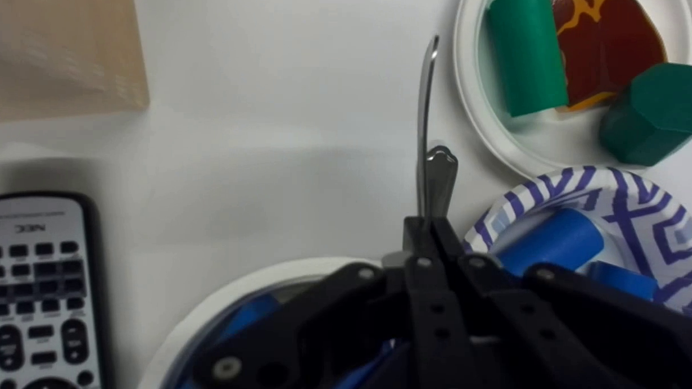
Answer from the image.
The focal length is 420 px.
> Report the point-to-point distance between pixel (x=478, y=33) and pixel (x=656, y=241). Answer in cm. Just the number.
14.9
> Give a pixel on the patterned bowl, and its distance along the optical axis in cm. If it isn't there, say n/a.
(x=629, y=192), 20.9 cm
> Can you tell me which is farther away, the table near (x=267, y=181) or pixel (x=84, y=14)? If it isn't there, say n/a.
table near (x=267, y=181)
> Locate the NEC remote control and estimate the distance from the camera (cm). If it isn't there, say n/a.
(x=41, y=294), 18.3 cm
